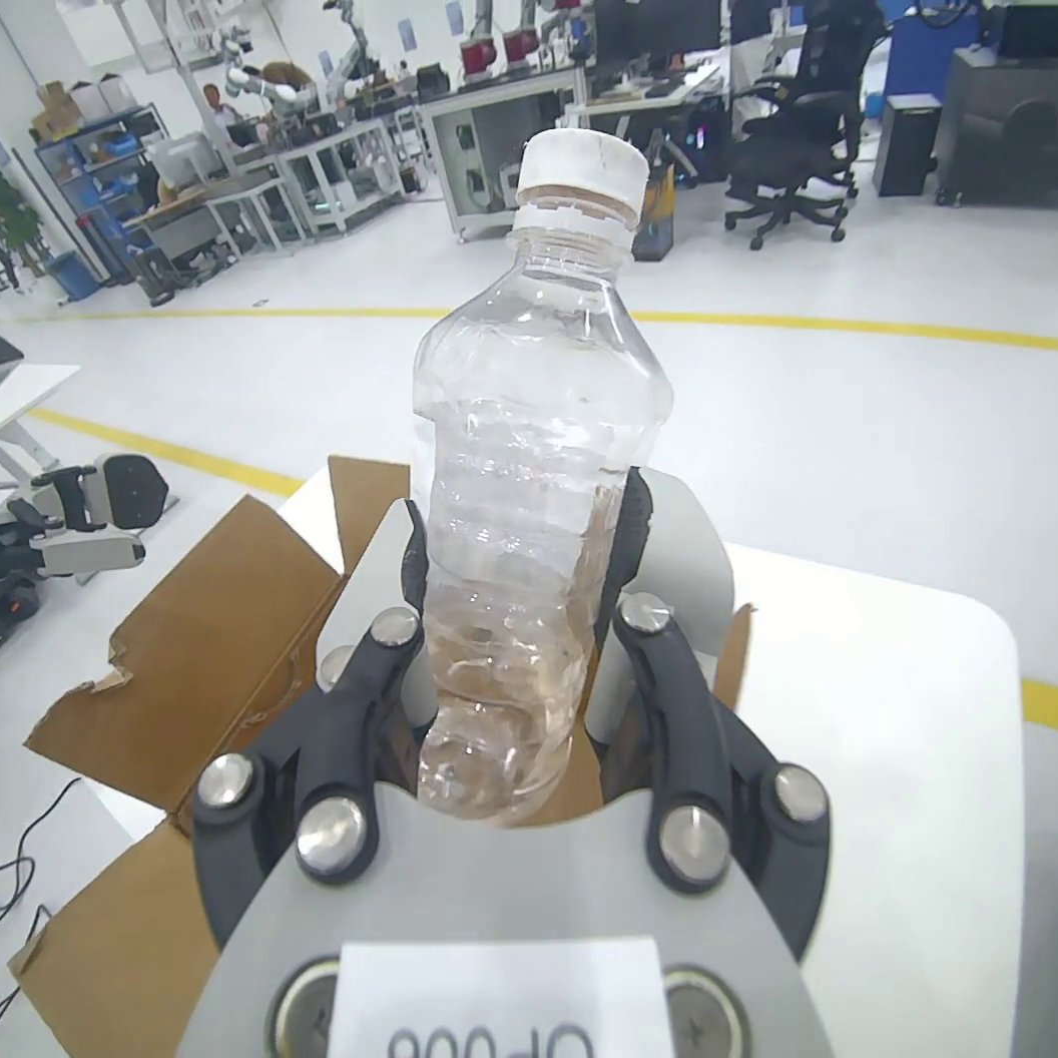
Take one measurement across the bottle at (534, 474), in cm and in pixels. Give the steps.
True size: about 4.7 cm
Endpoints: (413, 471), (625, 477)
Size in the image = sqrt((625 - 413)^2 + (477 - 471)^2) = 212 px
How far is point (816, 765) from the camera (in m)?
0.41
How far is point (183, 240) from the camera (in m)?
4.34
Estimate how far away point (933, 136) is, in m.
2.43
